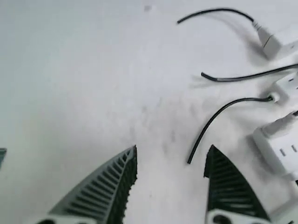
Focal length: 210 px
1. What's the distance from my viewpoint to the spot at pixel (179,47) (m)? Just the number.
0.250
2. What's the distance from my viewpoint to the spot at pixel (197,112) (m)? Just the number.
0.217
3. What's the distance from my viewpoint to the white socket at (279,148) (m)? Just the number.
0.185
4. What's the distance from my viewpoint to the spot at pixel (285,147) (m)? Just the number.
0.185
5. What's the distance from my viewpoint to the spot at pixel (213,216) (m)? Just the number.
0.076
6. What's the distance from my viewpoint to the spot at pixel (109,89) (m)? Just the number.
0.237
